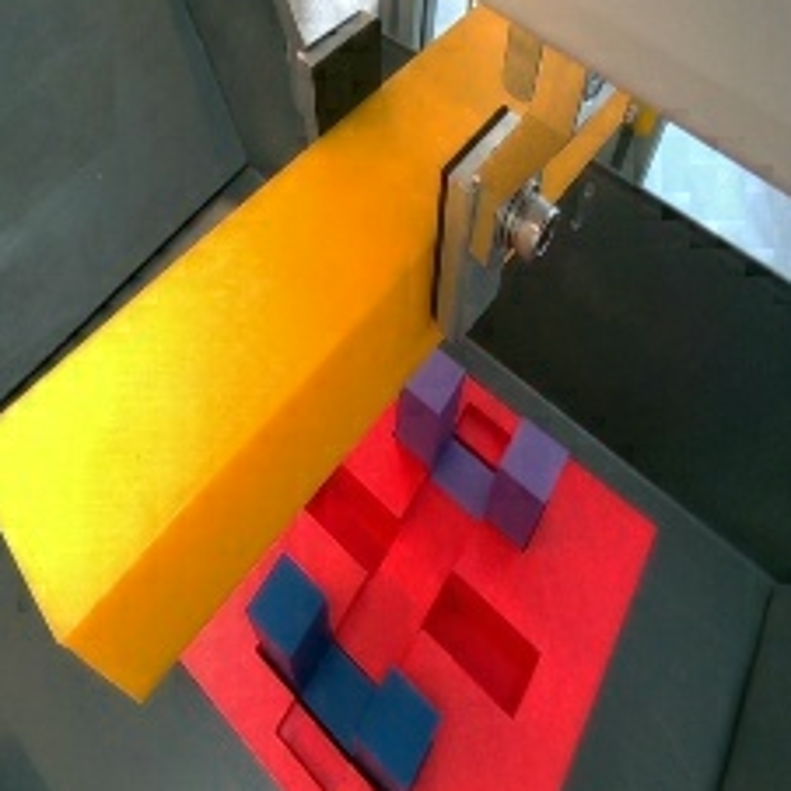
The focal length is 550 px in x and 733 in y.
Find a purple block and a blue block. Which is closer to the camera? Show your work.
Purple block: at (428, 404), depth ≈ 32.7 cm
Blue block: at (397, 729), depth ≈ 25.3 cm
Depths: 25.3 < 32.7
Closer to the camera: blue block
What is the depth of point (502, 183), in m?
0.101
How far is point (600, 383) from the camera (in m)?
0.413
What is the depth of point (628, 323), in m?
0.377
